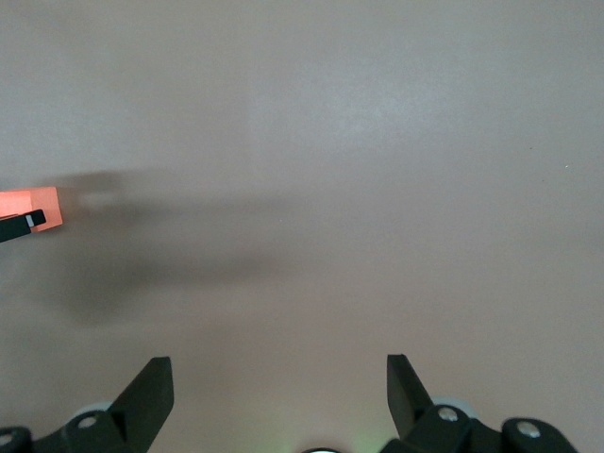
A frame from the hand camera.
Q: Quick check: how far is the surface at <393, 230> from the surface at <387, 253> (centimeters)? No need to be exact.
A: 4 cm
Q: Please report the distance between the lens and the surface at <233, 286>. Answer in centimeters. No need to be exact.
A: 63 cm
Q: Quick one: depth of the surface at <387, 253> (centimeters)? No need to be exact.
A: 62 cm
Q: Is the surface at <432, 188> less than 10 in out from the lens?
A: nope
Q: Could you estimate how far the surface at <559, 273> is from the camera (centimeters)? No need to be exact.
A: 62 cm
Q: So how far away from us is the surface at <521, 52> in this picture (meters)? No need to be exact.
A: 0.55 m
